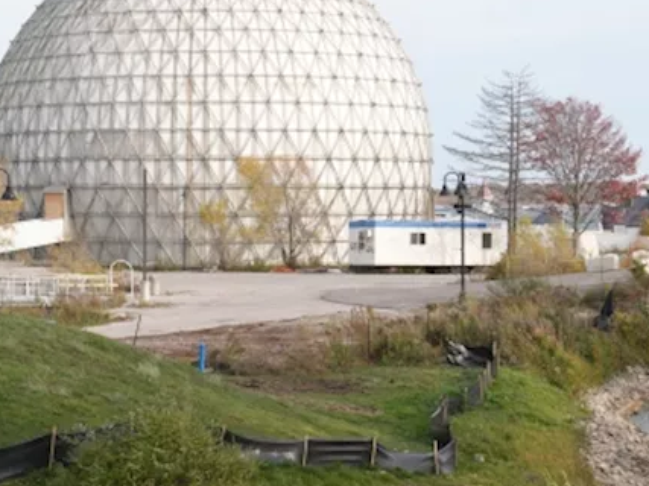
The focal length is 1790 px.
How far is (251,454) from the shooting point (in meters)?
23.1

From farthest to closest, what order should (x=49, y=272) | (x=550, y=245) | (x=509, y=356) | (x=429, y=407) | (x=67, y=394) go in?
(x=550, y=245), (x=49, y=272), (x=509, y=356), (x=429, y=407), (x=67, y=394)

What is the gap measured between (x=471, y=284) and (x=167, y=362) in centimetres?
3045

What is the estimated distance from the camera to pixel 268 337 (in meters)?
40.1

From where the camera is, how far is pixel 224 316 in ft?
151

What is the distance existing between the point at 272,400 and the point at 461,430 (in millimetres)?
3336

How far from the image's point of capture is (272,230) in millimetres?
79020

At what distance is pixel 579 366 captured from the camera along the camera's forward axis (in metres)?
42.5

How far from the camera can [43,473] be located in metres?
21.1

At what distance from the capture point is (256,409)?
1146 inches

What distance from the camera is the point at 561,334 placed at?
44.4 meters

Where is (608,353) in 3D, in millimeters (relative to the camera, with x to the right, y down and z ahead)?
(7053, 2770, 45619)

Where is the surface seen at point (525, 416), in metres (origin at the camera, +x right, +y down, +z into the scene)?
(3.58, 3.13, 32.61)

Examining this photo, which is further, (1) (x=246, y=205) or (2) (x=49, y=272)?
(1) (x=246, y=205)

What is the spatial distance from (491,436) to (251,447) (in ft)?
22.3

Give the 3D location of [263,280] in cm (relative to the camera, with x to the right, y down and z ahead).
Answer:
(-222, 136, 6549)

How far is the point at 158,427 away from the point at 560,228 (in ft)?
190

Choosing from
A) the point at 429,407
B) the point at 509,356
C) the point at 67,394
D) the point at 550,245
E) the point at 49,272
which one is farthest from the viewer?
the point at 550,245

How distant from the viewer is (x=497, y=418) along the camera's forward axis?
1248 inches

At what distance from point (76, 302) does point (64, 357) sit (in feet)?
51.2

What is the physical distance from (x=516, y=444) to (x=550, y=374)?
36.5 ft

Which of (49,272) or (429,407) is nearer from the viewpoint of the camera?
(429,407)

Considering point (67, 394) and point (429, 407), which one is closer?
point (67, 394)
